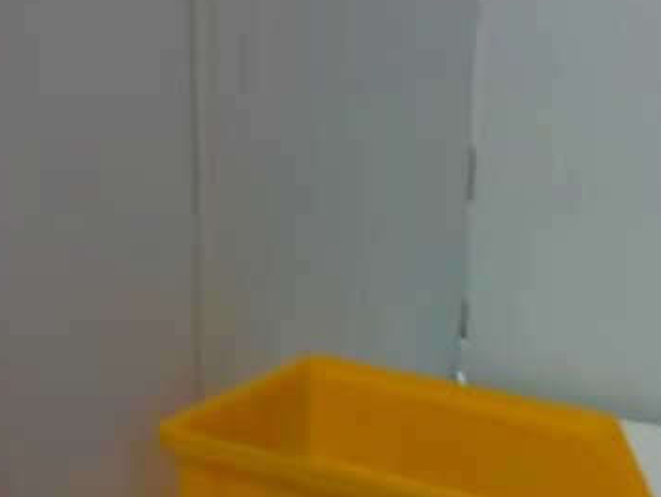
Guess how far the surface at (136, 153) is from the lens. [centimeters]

54.7 cm.

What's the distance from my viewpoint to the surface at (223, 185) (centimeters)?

61.8 cm.

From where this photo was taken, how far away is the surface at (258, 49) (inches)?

25.0 in.

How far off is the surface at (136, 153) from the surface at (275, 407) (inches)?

6.4 in.

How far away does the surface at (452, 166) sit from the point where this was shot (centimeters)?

91.7 cm.

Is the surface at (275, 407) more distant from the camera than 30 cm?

Yes.

